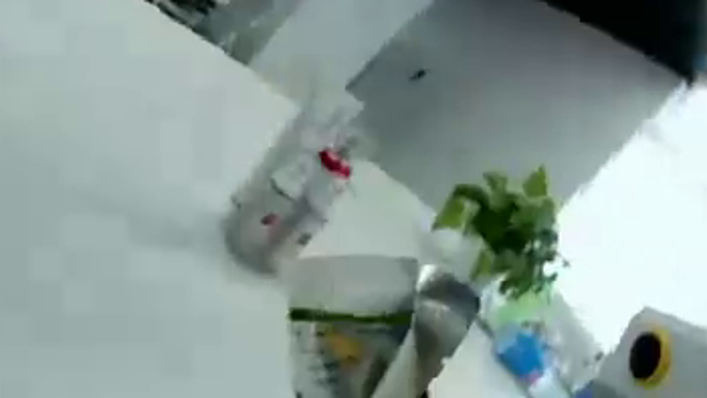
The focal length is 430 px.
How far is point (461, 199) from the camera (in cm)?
122.6
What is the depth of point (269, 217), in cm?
40.0
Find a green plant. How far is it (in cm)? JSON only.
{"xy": [514, 219], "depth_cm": 106.3}
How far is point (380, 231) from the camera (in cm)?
92.6
